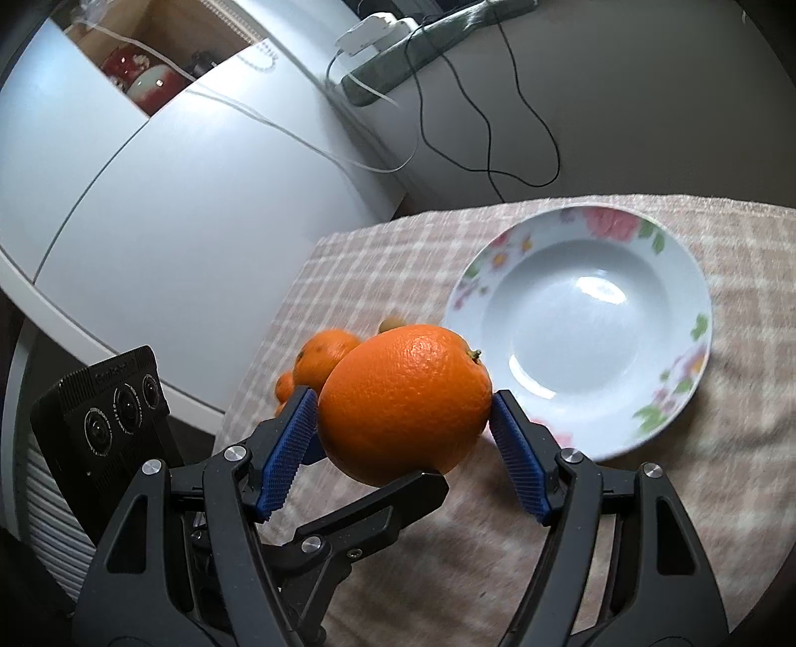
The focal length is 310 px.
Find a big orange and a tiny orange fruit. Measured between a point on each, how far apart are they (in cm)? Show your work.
Big orange: at (404, 403), depth ≈ 9.7 cm
Tiny orange fruit: at (319, 356), depth ≈ 25.0 cm
Difference in the image plane ≈ 6.9 cm
Depth difference = 25.0 - 9.7 = 15.3 cm
Distance = sqrt(difference in the image plane^2 + depth difference^2) = sqrt(6.9^2 + 15.3^2) = 16.8 cm
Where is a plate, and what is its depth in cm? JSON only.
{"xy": [584, 308], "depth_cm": 18.3}
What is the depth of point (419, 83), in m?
0.42
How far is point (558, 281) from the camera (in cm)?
20.5
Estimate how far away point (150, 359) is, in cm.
11.9
